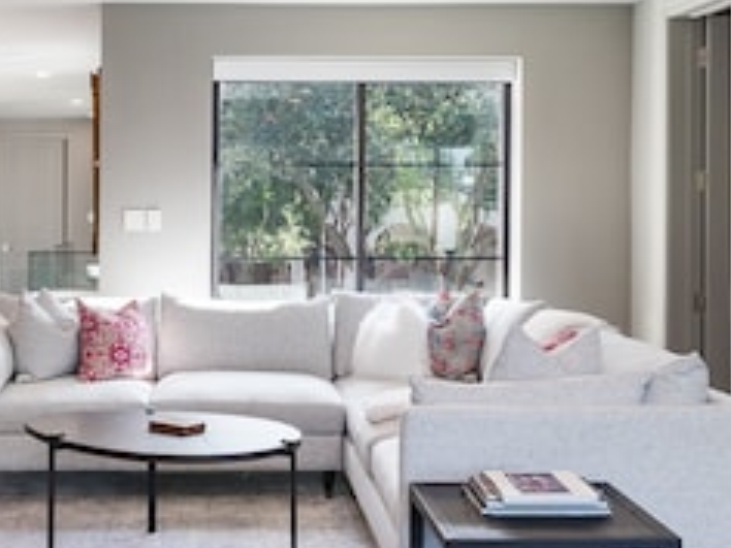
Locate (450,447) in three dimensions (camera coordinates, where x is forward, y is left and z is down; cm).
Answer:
(325, -24, 50)

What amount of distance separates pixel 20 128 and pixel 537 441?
10.6m

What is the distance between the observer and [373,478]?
4250mm

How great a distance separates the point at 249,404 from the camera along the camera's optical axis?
4.98 metres

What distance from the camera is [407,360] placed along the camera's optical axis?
219 inches

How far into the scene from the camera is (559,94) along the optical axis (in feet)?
20.3

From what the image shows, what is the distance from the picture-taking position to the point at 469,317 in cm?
536

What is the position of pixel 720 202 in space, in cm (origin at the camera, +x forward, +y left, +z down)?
(577, -175, -36)

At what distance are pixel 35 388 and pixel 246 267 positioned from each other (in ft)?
5.20

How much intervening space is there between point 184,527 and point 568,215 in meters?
2.90

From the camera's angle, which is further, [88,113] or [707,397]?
[88,113]

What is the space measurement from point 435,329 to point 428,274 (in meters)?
1.07

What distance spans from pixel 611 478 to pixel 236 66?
3.55m

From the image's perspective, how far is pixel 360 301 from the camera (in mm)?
5889

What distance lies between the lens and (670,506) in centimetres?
334

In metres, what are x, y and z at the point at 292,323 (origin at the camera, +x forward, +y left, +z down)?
(5.68, 0.39, 0.25)

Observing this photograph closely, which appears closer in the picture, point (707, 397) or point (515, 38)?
point (707, 397)

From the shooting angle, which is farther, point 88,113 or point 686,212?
point 88,113

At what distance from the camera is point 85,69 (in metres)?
8.42

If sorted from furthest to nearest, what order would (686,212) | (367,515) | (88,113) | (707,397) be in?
(88,113)
(686,212)
(367,515)
(707,397)

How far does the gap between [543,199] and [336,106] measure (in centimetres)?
127

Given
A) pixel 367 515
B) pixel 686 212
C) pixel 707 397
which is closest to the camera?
pixel 707 397

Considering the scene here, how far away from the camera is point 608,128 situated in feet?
20.5
